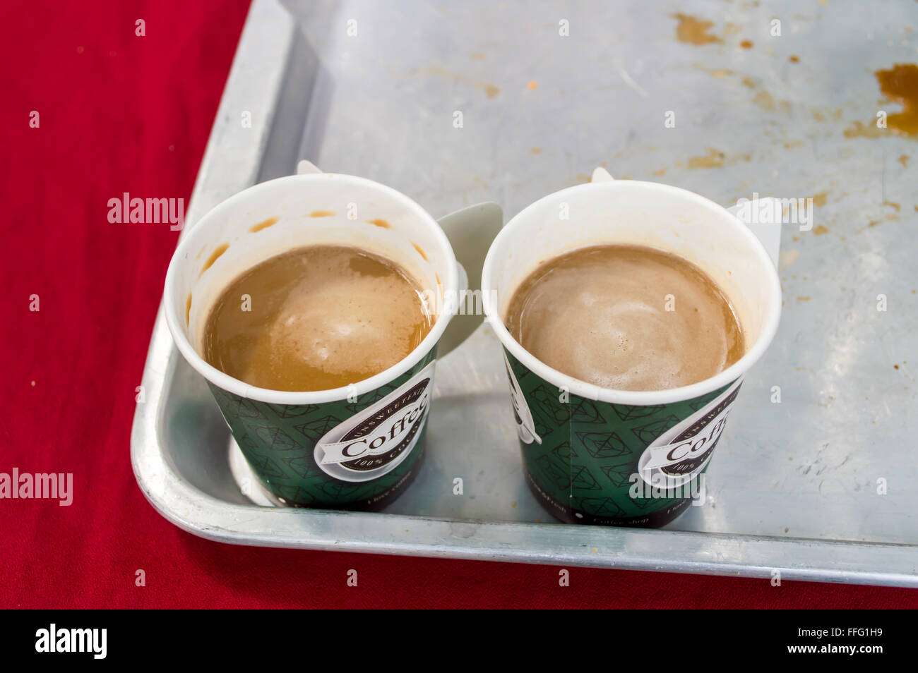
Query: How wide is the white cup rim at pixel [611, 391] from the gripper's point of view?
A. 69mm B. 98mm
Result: A
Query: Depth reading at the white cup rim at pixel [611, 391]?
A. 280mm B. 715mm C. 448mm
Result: A
